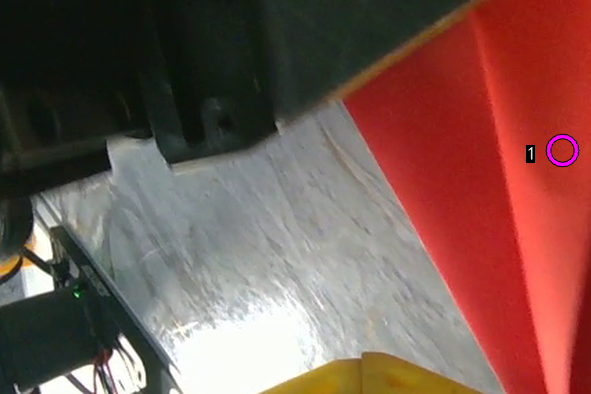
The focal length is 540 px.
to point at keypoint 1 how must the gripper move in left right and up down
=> right 4.2 cm, then up 2.9 cm
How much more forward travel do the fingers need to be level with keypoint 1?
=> 3.4 cm
